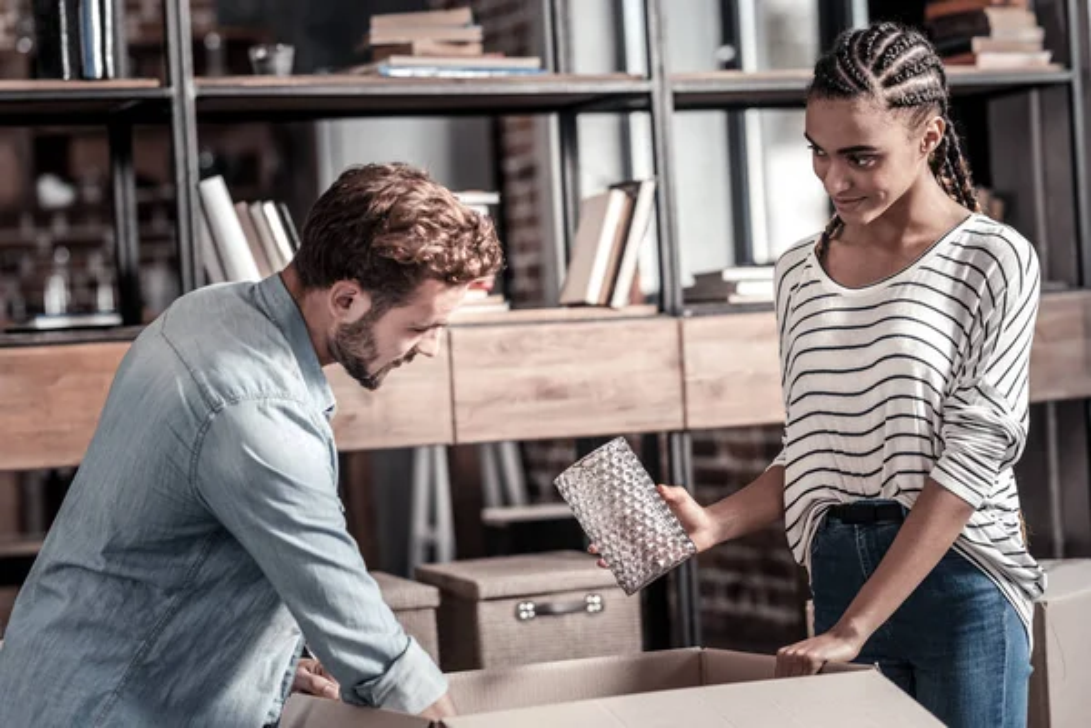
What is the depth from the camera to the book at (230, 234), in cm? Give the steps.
Edges: (204, 179), (244, 282)
Real size across the line of sight ~ 21.3 cm
Size in the image = sqrt((244 - 204)**2 + (282 - 179)**2) = 110 px
Focal length ~ 1670 px
Depth = focal length * real size / size in the image = 1670 * 21.3 / 110 = 323.4 cm
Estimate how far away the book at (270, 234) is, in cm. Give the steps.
Edges: (257, 202), (282, 269)
Real size across the line of sight ~ 14.2 cm
Size in the image = sqrt((282 - 257)**2 + (269 - 202)**2) = 72 px
Depth = focal length * real size / size in the image = 1670 * 14.2 / 72 = 329.4 cm
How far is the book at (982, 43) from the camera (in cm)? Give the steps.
Edges: (938, 52), (1043, 37)
Real size across the line of sight ~ 23.7 cm
Size in the image = sqrt((1043 - 938)**2 + (52 - 37)**2) = 106 px
Depth = focal length * real size / size in the image = 1670 * 23.7 / 106 = 373.4 cm
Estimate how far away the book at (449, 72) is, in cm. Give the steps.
Edges: (358, 70), (539, 73)
Real size across the line of sight ~ 37.2 cm
Size in the image = sqrt((539 - 358)**2 + (73 - 70)**2) = 181 px
Depth = focal length * real size / size in the image = 1670 * 37.2 / 181 = 343.2 cm
